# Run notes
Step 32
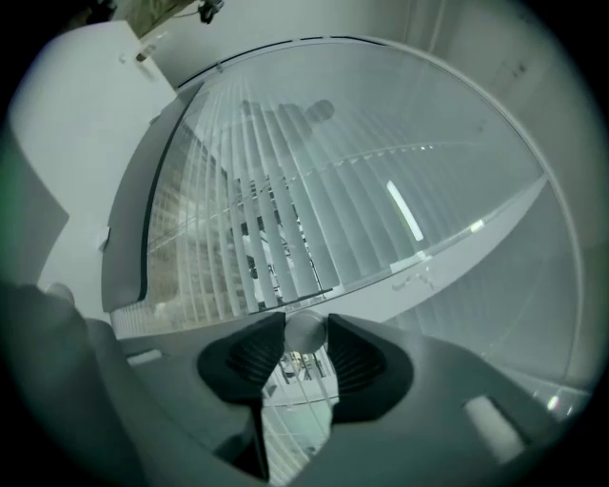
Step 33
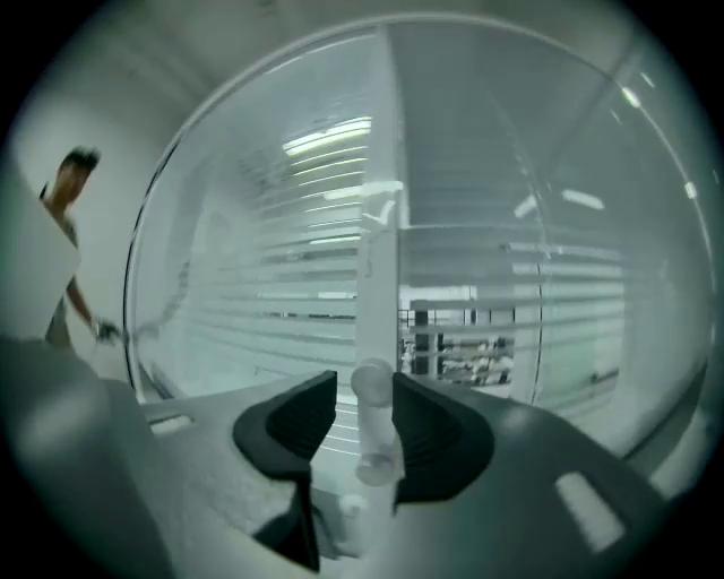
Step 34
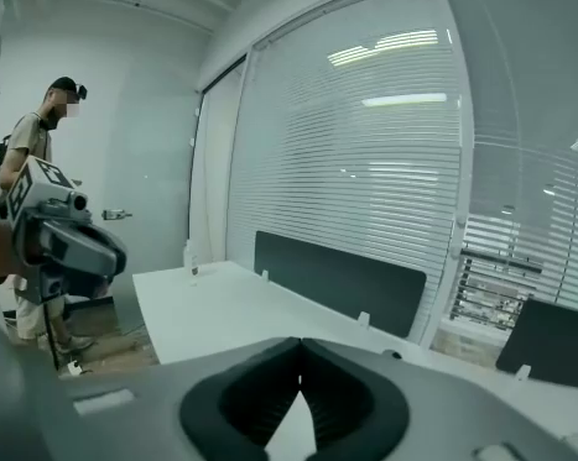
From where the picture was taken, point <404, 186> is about 0.525 m away.
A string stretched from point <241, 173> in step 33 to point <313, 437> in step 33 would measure 0.346 m.
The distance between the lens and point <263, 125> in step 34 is 0.999 m.
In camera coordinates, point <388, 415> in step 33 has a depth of 0.109 m.
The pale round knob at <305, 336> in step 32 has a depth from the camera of 0.098 m.
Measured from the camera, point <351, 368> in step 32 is 0.063 m away.
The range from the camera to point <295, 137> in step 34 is 0.835 m.
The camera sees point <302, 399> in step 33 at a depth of 0.069 m.
